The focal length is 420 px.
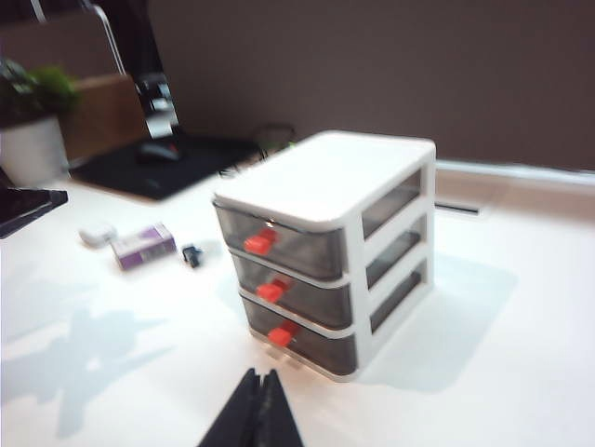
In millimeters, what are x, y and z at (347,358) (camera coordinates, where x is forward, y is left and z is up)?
(346, -36, -112)

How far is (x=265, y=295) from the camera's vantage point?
1.161 ft

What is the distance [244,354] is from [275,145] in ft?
1.92

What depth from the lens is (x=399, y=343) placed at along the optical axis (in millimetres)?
386

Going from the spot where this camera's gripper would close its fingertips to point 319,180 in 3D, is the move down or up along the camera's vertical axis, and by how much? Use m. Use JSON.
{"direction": "up", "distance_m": 0.072}

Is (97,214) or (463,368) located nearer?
(463,368)

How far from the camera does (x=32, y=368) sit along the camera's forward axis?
17.20 inches

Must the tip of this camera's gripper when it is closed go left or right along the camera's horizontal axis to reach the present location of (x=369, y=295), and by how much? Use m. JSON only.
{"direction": "right", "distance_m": 0.063}

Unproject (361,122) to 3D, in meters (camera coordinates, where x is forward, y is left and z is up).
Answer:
(0.746, -0.103, 0.176)

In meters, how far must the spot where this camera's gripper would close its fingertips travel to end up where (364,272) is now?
0.23

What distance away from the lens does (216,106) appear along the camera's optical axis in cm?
98.3

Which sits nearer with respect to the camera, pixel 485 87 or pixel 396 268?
pixel 396 268

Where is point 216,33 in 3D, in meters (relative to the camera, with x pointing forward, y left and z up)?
(0.869, 0.177, 0.386)

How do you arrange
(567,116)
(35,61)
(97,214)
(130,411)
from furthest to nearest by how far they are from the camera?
(35,61)
(97,214)
(567,116)
(130,411)

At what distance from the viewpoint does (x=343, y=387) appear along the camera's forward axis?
35.3 cm

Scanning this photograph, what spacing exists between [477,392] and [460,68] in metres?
0.45

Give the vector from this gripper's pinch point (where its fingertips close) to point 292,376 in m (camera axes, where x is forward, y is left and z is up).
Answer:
(0.280, 0.000, -0.100)

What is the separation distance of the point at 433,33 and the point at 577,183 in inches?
11.61

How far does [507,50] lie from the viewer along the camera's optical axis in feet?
1.80

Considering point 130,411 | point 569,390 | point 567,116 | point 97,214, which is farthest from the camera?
point 97,214

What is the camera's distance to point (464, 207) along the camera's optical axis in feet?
1.97

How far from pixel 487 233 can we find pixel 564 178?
190mm

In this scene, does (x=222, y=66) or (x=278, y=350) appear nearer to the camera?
(x=278, y=350)

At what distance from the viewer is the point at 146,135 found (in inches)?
49.88

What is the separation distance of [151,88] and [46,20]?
363mm

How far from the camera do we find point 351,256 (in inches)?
11.75

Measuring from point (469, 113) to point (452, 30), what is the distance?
11.7cm
